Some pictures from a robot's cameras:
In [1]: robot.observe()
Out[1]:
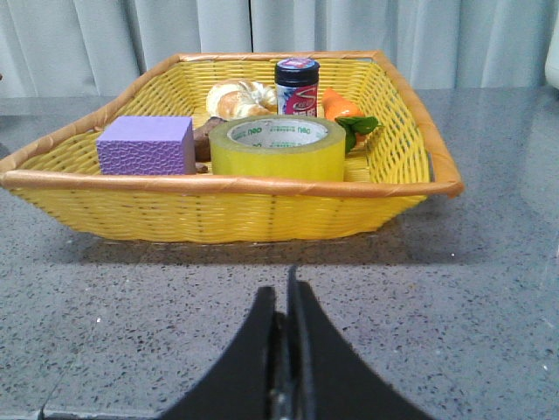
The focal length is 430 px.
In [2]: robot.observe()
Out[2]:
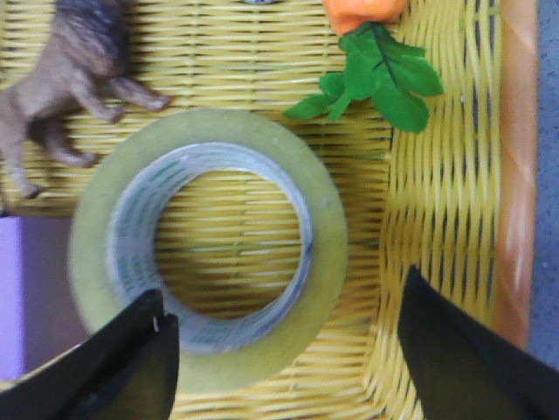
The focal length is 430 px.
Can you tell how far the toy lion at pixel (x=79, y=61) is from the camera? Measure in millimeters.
~210 mm
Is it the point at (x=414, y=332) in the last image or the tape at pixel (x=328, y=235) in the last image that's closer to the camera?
the point at (x=414, y=332) in the last image
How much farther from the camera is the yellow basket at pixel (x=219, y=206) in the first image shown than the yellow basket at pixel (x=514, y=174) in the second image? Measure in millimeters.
102 mm
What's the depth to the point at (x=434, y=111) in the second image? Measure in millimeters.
~199 mm
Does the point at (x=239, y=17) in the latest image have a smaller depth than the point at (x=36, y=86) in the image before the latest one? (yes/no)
yes
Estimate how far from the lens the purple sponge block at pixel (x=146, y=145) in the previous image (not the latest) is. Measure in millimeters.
~308 mm
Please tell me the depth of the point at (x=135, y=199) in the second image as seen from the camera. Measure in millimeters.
~186 mm
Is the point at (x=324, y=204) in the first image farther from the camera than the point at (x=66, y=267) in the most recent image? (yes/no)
yes
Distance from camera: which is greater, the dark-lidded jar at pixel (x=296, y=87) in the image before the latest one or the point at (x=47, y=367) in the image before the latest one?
the dark-lidded jar at pixel (x=296, y=87) in the image before the latest one
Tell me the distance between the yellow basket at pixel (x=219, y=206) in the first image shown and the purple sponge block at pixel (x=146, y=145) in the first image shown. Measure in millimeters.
~84 mm
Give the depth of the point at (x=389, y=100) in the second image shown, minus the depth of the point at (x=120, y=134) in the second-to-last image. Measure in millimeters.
-115 mm
